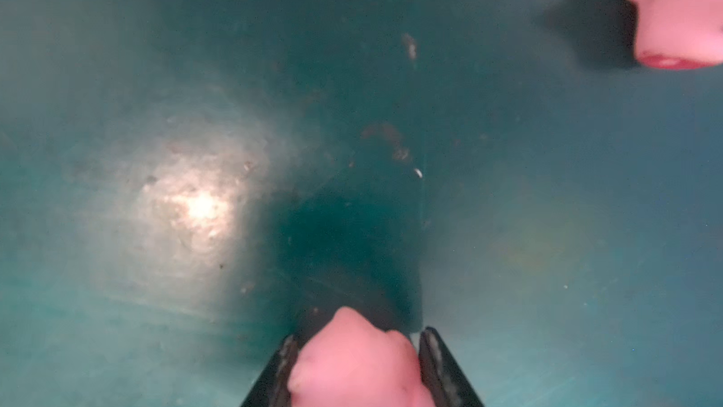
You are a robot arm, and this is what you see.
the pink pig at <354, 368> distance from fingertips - 0.013 m
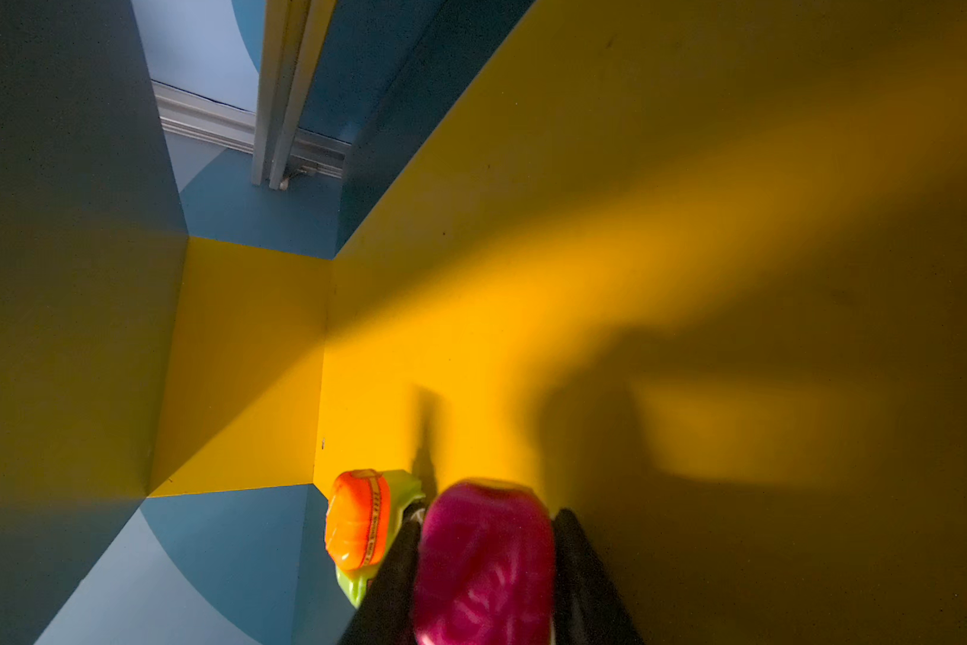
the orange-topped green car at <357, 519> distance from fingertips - 0.067 m
